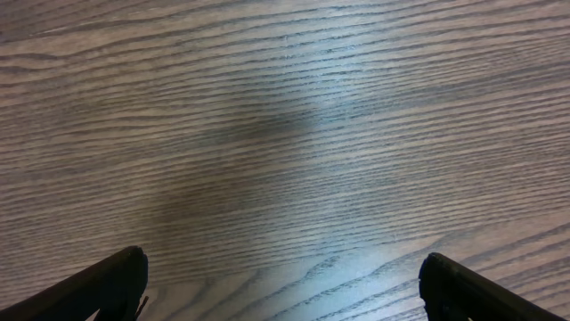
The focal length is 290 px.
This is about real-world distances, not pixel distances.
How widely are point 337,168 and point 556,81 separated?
0.136 m

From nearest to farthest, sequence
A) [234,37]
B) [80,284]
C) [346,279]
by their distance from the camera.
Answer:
[80,284] < [234,37] < [346,279]

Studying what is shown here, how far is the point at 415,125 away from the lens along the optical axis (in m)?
0.170

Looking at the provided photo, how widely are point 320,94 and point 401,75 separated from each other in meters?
0.048

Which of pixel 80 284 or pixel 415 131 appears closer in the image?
pixel 80 284

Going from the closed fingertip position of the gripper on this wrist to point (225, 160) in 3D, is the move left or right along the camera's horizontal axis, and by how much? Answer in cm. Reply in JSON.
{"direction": "left", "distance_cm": 3.5}

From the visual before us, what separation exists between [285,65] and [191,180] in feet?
0.286

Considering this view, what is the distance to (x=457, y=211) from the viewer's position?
0.583 feet

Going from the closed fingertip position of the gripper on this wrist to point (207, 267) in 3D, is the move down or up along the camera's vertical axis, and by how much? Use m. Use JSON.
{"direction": "down", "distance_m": 0.034}

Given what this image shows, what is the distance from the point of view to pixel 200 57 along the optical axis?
16.4 centimetres

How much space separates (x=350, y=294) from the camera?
0.185 metres

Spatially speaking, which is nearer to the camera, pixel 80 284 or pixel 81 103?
pixel 80 284

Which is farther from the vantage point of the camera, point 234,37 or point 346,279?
point 346,279

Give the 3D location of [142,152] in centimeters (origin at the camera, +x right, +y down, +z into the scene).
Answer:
(-8.5, -0.6, 17.1)

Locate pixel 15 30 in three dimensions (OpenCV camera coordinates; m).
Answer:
(-0.152, -0.073, 0.161)

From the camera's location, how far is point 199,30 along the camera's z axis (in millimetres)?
162

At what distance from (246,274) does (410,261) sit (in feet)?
0.341

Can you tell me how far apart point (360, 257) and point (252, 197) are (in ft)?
0.254

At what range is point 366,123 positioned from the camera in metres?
0.169

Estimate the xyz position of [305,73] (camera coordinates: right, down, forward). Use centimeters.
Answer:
(1.1, -5.0, 16.5)

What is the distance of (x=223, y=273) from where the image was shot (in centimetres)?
18.3

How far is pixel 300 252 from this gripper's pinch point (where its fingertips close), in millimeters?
89

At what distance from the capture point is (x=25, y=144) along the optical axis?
170 millimetres

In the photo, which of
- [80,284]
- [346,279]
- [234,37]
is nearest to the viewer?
[80,284]

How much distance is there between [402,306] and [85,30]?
0.831ft

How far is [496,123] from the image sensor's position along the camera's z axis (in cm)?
17.0

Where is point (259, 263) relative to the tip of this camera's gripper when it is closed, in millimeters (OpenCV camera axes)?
(-16, 30, 87)
